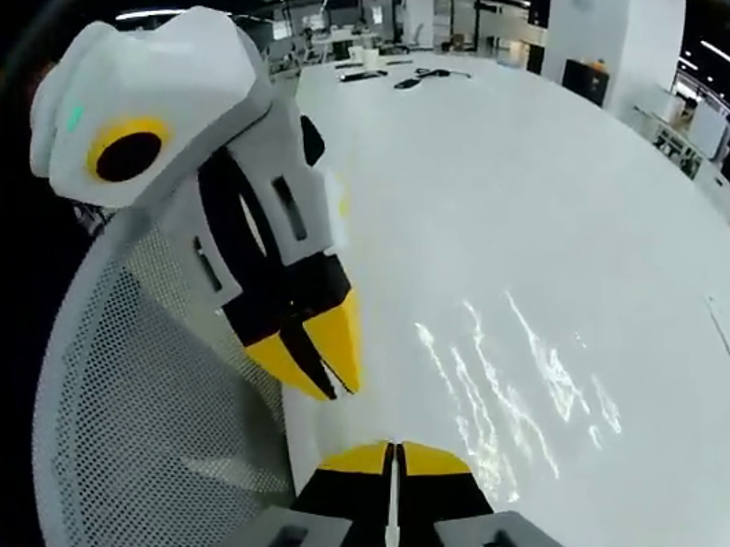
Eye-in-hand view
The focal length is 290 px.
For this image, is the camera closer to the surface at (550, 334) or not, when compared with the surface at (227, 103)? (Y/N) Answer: N
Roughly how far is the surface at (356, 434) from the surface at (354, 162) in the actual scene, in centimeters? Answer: 37.2
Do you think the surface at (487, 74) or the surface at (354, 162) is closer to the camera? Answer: surface at (354, 162)
